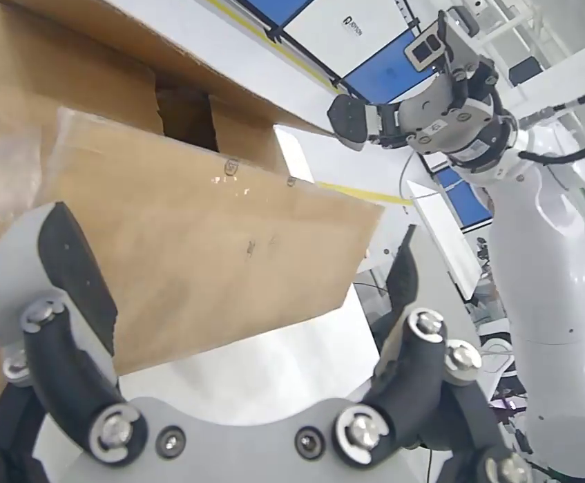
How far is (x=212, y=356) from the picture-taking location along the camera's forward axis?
0.419 m

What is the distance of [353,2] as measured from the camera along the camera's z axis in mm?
2983

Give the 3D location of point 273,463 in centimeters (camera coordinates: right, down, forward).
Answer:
(-0.3, 3.8, 5.9)

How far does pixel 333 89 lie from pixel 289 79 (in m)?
1.199

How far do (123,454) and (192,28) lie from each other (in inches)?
94.32

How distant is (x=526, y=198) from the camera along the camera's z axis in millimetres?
364

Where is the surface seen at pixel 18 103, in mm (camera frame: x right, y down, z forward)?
(-149, -75, 151)

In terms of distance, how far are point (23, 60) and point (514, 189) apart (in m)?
0.438

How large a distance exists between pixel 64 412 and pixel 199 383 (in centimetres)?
35.9

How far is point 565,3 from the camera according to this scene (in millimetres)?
5966

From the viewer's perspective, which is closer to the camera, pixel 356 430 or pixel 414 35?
pixel 356 430

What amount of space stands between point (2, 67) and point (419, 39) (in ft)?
1.244

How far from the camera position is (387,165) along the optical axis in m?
4.782

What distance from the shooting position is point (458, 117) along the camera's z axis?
0.301 meters

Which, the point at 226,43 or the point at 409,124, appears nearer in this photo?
the point at 409,124

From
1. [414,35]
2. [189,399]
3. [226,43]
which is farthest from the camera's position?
[414,35]

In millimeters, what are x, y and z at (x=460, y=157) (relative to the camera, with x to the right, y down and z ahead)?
(165, -83, 345)

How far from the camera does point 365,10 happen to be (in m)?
3.124

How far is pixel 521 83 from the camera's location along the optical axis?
20.732 ft

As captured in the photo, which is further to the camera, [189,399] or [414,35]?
[414,35]

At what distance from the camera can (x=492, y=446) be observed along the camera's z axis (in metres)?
0.074

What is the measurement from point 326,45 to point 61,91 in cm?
386.1

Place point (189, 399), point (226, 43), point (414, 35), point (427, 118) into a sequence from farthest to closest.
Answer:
point (414, 35), point (226, 43), point (189, 399), point (427, 118)
